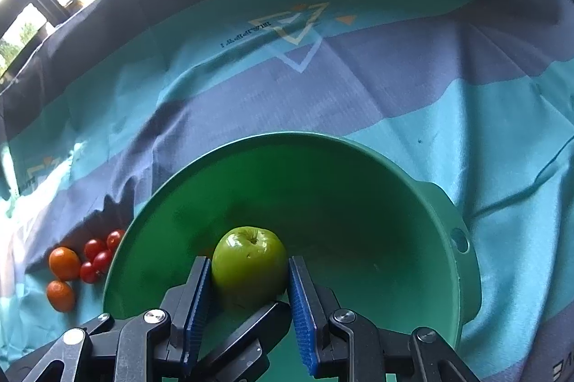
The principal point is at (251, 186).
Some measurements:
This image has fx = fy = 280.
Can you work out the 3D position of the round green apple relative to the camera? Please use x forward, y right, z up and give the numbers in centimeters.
(10.5, -0.1, -2.8)
